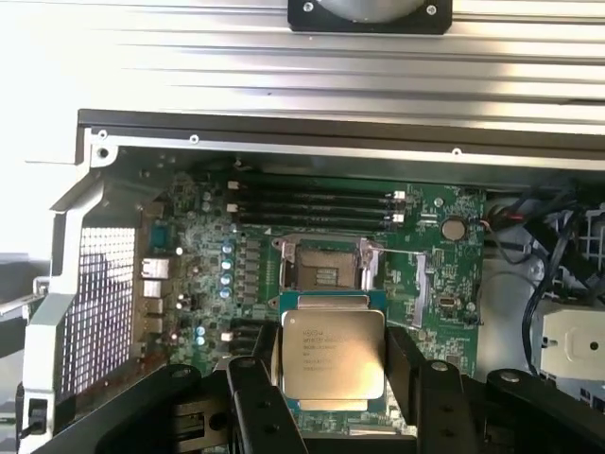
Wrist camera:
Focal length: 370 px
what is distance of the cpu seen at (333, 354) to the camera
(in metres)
0.141 metres

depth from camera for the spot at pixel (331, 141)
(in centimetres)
19.7 centimetres

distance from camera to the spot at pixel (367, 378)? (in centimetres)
14.0 centimetres

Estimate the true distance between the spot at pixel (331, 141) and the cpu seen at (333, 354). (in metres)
0.110 metres

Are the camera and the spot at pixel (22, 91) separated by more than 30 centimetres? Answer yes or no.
yes

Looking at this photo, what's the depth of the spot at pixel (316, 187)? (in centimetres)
34.5 centimetres

